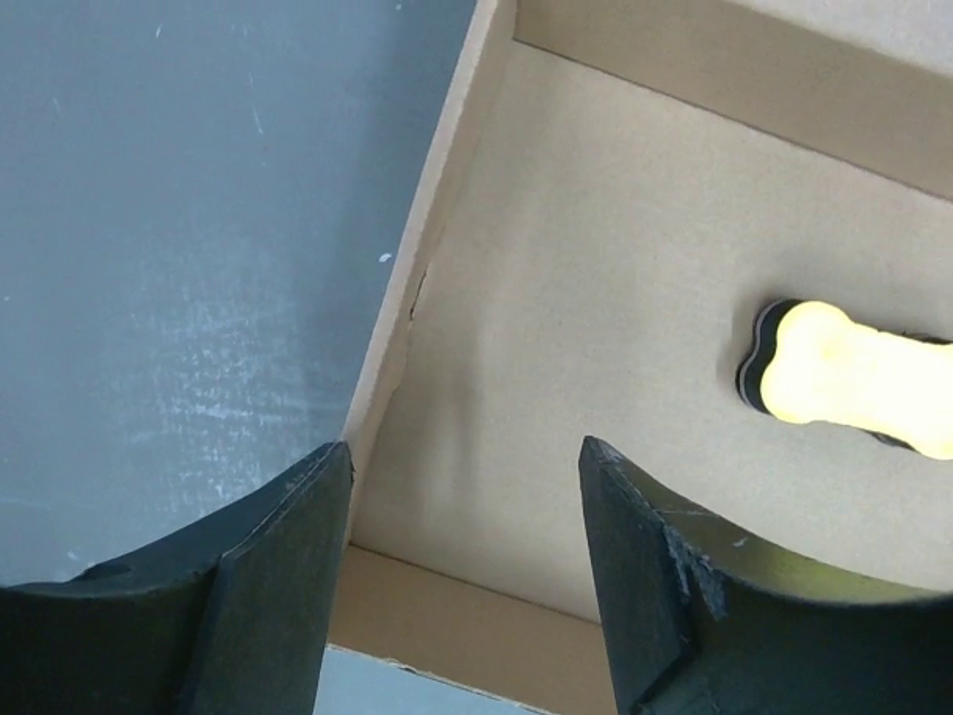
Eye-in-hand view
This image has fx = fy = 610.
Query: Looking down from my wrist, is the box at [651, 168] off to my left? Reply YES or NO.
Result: NO.
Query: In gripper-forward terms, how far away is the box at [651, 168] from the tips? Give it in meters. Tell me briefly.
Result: Roughly 0.098 meters.
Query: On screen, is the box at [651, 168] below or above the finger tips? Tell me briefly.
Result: In the picture, the box at [651, 168] is above the finger tips.
